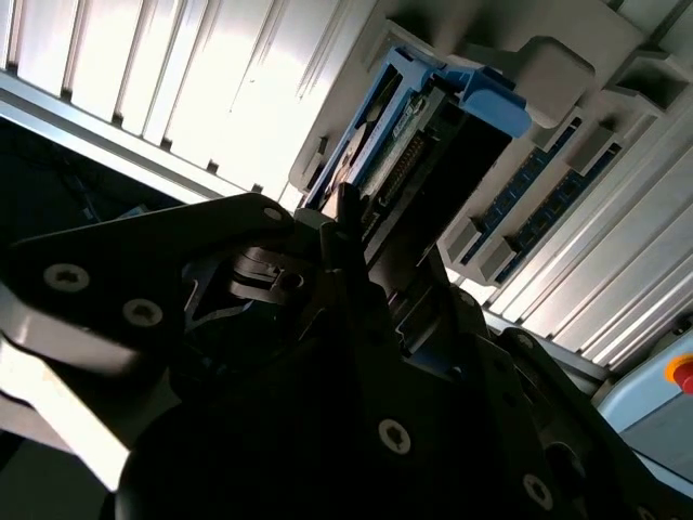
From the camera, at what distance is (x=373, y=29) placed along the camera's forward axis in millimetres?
295

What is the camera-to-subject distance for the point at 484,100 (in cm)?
10.6

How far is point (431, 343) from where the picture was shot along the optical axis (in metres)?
0.123

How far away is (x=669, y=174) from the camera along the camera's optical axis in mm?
343

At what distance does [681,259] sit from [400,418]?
428 mm

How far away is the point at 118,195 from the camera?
4.151ft

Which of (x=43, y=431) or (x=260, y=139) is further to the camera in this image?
(x=260, y=139)

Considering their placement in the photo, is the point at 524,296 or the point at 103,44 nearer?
the point at 103,44

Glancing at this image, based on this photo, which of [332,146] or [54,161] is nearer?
[332,146]

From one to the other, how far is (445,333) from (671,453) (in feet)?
1.666

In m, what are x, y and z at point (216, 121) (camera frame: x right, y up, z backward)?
(-0.101, 0.106, -0.333)

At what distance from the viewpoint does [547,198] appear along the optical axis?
343mm

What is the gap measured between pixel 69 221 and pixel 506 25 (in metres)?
1.396

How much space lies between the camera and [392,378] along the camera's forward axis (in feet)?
0.254

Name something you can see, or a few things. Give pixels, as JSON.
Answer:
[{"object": "disk", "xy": [417, 130]}]

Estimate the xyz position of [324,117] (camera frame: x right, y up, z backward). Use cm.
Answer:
(-1.6, 10.6, -32.5)

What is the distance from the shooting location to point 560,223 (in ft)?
1.206

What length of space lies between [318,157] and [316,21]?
3.69 inches
